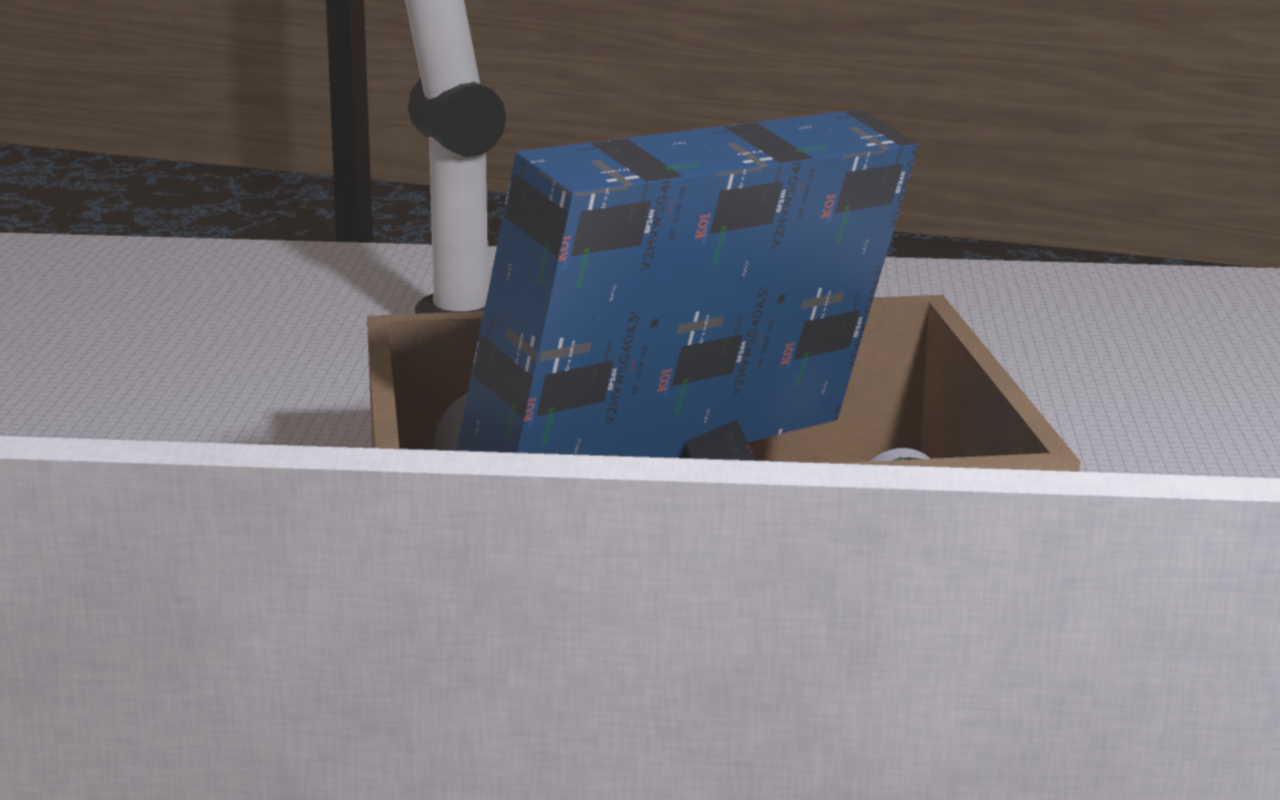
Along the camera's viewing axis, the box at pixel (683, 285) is 127 centimetres out.
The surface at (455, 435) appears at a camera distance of 138 centimetres.
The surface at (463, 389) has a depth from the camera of 150 centimetres.
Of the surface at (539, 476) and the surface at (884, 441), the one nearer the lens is the surface at (539, 476).
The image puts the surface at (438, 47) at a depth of 167 centimetres.
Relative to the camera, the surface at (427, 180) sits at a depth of 467 centimetres.
